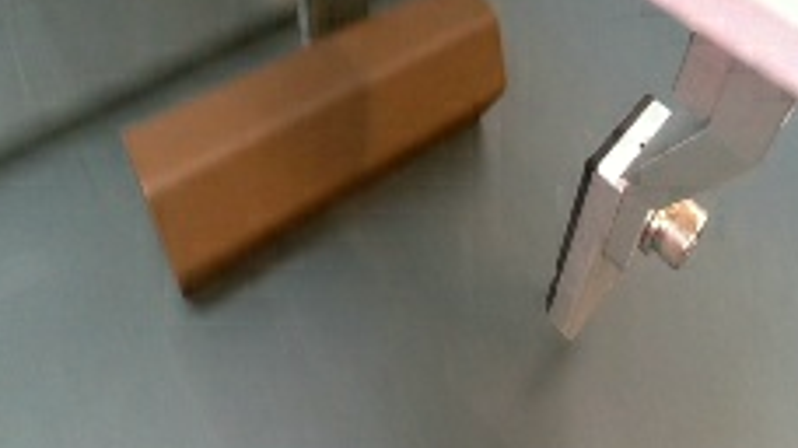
object length the peg (inches)	3.9
depth at the peg (inches)	5.4
